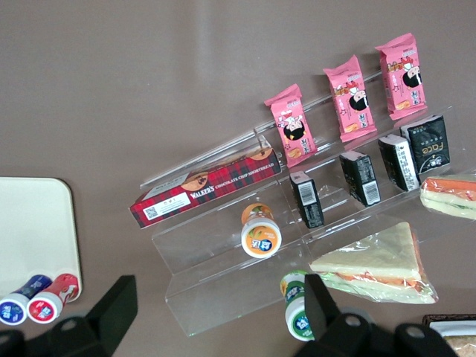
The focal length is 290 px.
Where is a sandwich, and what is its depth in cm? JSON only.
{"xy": [450, 193], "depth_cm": 36.3}
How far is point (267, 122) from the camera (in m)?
0.52
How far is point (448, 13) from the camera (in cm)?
48.3
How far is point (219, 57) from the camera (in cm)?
49.6
